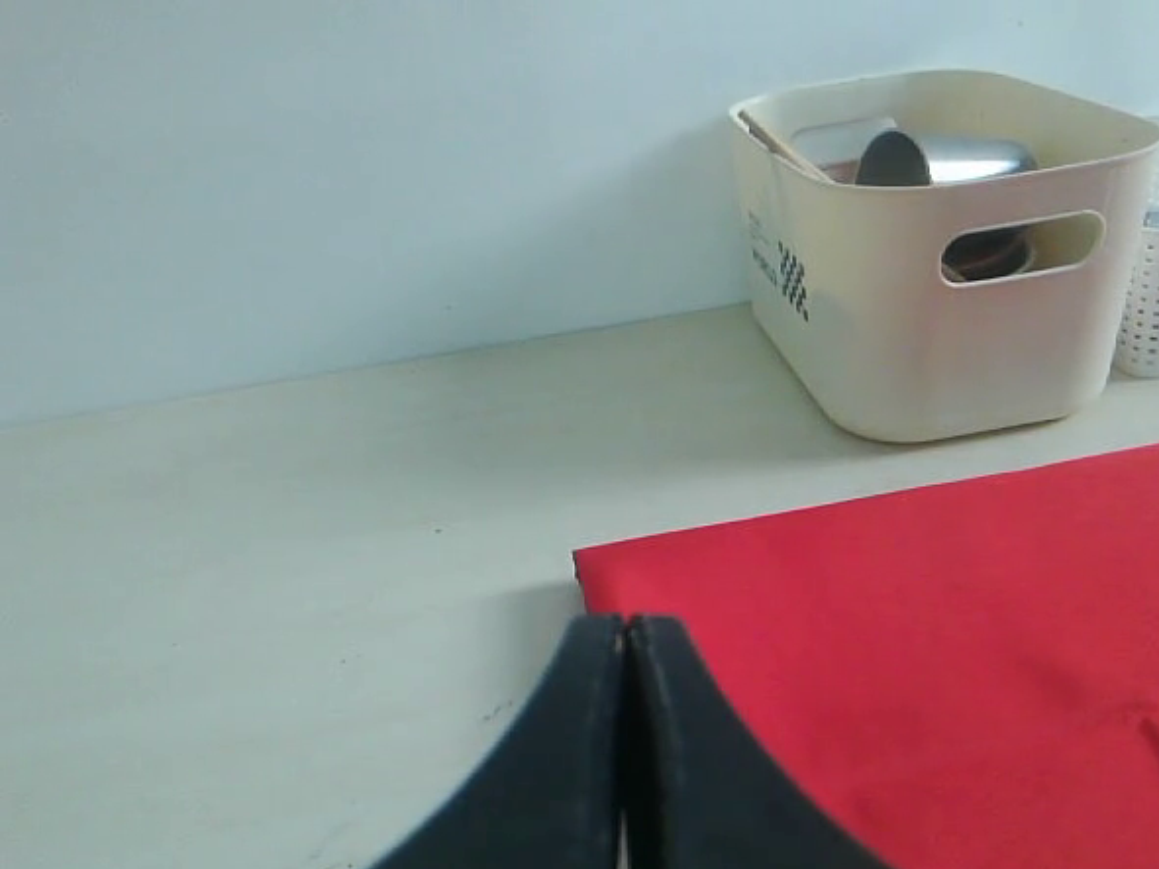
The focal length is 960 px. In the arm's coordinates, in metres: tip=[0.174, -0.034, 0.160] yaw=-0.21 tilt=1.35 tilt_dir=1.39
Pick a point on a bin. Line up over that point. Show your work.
Bin: at (942, 244)
Going straight down, the gripper lands: below the picture
Gap right in the picture ≈ 0.136 m
Gap up in the picture ≈ 0.343 m
Picture right, in the arm's axes = (cos(yaw), sin(yaw)) = (cos(-0.21), sin(-0.21)) = (0.978, -0.208)
Picture up, in the arm's axes = (-sin(yaw), cos(yaw)) = (0.208, 0.978)
Move = gap right × picture right + gap up × picture up = 0.136 × (0.978, -0.208) + 0.343 × (0.208, 0.978) = (0.204, 0.307) m
Target = tip + move = (0.174, -0.034) + (0.204, 0.307) = (0.378, 0.273) m
Length of the move = √(0.204² + 0.307²) = 0.369 m
Lined up before the move (within 0.02 m)? 0.369 ≥ 0.02, so no
